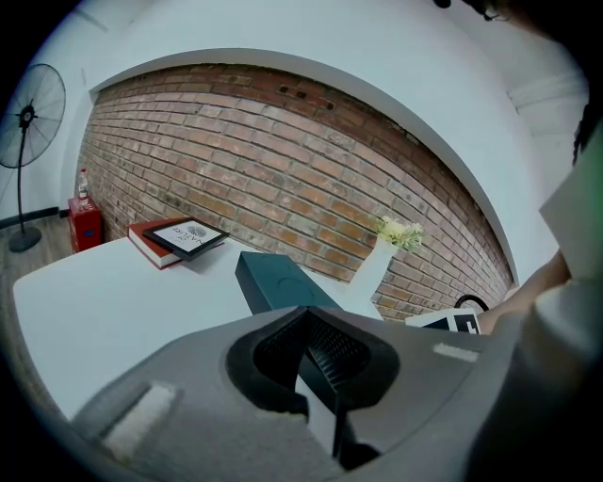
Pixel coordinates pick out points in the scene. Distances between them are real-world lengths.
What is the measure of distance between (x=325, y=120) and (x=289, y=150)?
17.8cm

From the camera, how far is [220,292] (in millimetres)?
269

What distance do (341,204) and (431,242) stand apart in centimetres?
51.0

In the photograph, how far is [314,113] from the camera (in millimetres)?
428

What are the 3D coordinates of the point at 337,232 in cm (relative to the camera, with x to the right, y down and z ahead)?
(12.9, -2.3, 53.6)

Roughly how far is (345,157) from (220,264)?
21.41 inches

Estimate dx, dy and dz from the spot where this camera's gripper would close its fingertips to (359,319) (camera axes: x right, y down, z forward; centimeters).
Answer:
(2.7, -0.2, -3.1)

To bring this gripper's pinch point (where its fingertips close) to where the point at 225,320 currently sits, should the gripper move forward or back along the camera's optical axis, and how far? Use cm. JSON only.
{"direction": "forward", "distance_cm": 10.5}

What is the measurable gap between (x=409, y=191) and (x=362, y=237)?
0.289 metres

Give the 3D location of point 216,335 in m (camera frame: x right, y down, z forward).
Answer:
(-0.044, 0.049, 0.057)

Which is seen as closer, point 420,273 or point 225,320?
point 225,320

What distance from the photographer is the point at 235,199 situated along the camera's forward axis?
497mm

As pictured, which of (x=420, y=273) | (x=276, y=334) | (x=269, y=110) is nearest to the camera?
(x=276, y=334)

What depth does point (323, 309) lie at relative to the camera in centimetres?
9.7

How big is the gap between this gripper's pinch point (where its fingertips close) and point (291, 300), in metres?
0.151

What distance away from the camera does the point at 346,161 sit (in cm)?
47.5

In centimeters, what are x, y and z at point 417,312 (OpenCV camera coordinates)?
(68.1, 44.5, 66.1)

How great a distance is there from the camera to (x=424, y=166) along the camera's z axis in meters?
0.475

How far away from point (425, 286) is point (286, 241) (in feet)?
2.549

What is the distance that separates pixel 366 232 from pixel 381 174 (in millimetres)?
234

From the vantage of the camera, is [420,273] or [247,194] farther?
[420,273]

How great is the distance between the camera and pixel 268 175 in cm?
48.2

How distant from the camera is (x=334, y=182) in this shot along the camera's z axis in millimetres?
493

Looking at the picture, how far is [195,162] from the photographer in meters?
0.454

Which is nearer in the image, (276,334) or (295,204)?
(276,334)

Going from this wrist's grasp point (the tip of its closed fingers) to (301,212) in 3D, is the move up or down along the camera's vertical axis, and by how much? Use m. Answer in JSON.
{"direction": "up", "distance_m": 0.148}

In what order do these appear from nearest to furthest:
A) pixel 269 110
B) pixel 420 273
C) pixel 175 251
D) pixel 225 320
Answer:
pixel 225 320
pixel 175 251
pixel 269 110
pixel 420 273
